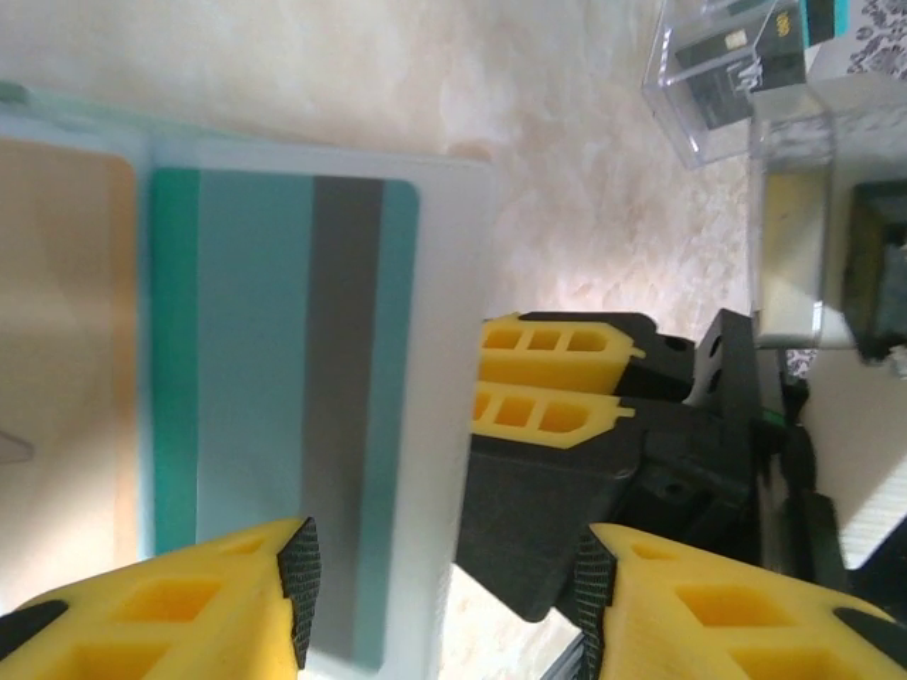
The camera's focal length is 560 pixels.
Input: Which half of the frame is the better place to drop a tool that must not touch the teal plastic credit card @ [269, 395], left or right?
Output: right
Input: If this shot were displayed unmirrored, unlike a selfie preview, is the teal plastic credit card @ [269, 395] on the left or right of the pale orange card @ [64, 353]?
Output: right
